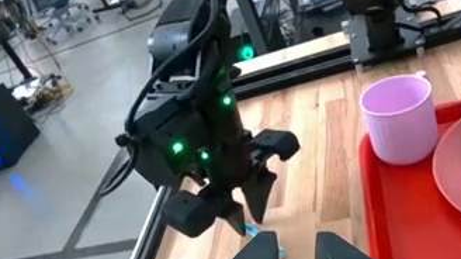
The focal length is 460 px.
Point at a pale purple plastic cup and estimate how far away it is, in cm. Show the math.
Position in the image: (412, 131)
Endpoints: (393, 78), (406, 164)
Size in pixels = √((406 − 393)² + (164 − 78)²) = 87 px
Actual size ≈ 11.4 cm
Depth = focal length × actual size / size in pixels = 460 × 11.4 / 87 = 60.3 cm
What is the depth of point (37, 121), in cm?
398.5
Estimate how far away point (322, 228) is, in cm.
56.9
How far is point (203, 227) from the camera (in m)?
0.505
